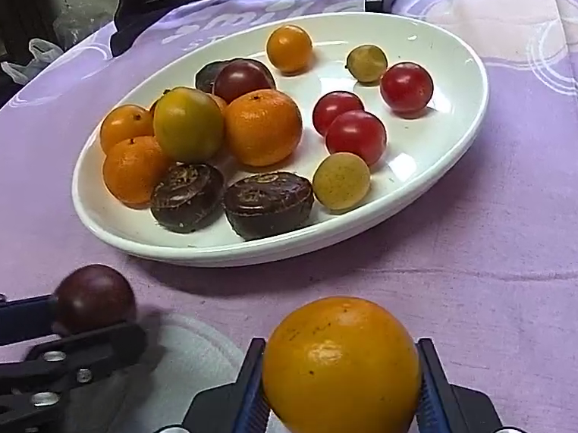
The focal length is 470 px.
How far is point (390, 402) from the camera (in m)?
0.10
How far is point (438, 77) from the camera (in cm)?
28.4
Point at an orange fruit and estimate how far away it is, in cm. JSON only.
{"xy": [340, 377], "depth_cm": 9.7}
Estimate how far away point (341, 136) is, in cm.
23.1
